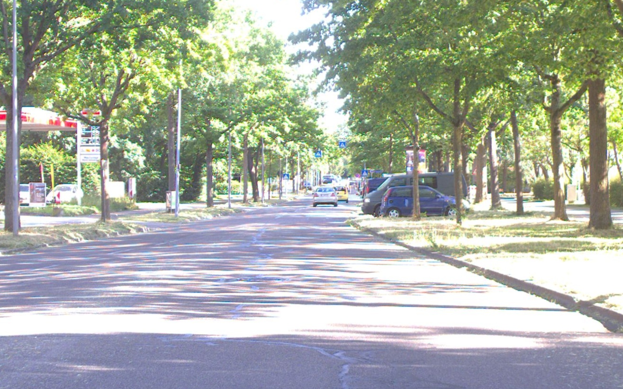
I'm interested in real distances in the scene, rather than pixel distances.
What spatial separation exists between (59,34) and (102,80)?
14.2 m

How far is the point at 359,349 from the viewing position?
15.0m

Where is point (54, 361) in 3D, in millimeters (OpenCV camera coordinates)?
(-2123, 1377, 13510)

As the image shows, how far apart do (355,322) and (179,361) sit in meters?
4.32

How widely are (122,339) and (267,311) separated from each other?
11.9ft

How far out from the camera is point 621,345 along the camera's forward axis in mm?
15842

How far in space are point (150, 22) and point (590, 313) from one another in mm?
30547

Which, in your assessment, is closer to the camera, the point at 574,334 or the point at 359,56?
the point at 574,334

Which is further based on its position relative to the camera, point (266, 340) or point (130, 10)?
point (130, 10)

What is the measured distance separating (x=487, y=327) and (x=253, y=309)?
10.3 ft

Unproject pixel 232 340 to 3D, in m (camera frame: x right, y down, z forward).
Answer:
(-0.76, 1.39, 15.67)

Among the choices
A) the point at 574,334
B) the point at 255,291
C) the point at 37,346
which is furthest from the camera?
the point at 255,291

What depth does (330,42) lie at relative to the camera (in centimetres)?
5192

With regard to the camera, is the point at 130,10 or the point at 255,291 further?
the point at 130,10

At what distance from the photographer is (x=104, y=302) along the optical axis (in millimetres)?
20062

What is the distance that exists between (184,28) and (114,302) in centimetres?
3301

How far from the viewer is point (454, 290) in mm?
23613

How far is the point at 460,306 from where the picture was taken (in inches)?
812

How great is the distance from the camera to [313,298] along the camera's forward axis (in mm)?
21402

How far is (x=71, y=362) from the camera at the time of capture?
44.3 ft

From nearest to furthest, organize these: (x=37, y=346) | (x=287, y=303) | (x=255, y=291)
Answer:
1. (x=37, y=346)
2. (x=287, y=303)
3. (x=255, y=291)

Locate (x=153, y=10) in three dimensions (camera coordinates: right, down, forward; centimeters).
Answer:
(-487, -564, 5033)

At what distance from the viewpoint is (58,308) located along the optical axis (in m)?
19.4
